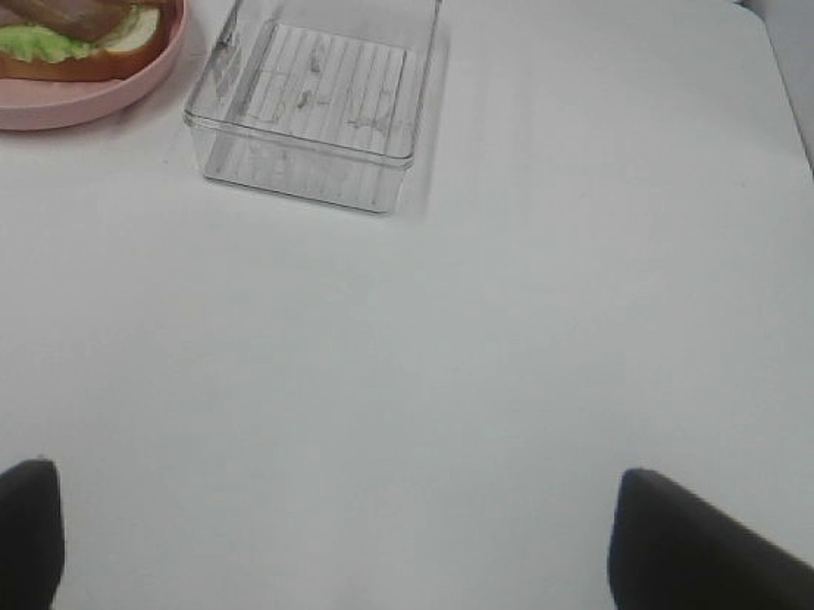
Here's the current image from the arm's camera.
How far do I shift left or right to line up with the bread slice at (119,59), in inches?
Answer:
5.3 inches to the left.
Give me the depth of the bread slice at (119,59). Measure in inches.
Answer:
~18.5 inches.
